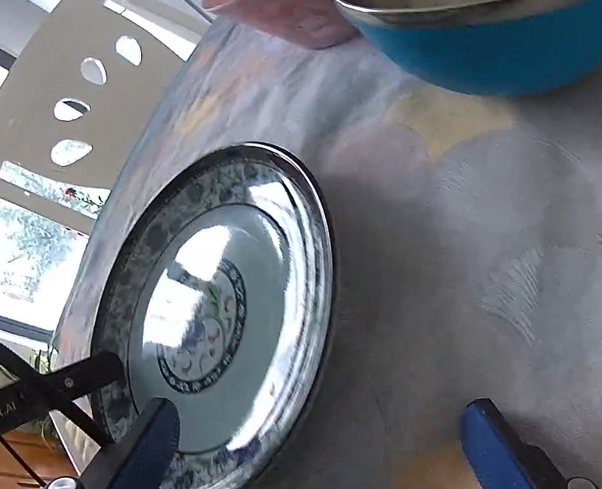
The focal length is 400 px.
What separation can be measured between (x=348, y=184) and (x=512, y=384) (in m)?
0.098

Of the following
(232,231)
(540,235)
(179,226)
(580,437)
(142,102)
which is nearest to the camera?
(580,437)

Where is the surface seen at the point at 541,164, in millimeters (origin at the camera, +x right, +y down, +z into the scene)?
(79, -29, 115)

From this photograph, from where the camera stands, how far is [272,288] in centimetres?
14.8

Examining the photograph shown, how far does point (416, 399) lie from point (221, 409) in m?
0.074

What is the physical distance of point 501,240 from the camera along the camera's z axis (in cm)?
11.3

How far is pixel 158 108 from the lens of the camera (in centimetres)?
32.9

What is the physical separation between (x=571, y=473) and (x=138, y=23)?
649 mm

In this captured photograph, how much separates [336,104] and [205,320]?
11.7 cm

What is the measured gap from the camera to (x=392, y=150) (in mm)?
153

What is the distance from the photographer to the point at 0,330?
1.270m

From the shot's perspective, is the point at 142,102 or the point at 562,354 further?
the point at 142,102

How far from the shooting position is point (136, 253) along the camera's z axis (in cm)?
21.6

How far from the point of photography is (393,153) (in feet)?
0.502

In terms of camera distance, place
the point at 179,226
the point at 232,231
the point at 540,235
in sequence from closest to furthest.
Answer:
the point at 540,235 → the point at 232,231 → the point at 179,226

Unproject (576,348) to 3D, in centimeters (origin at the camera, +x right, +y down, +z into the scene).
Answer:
(7.4, 2.6, 8.7)

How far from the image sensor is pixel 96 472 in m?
0.066

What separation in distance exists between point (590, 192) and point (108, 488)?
0.149m

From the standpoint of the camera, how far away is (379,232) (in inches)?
5.56

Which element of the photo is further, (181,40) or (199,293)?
(181,40)

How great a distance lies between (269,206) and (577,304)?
0.117 metres

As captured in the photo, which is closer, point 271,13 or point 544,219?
point 544,219

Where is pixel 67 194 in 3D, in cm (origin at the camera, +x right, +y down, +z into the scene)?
(-31.1, -7.6, 47.2)
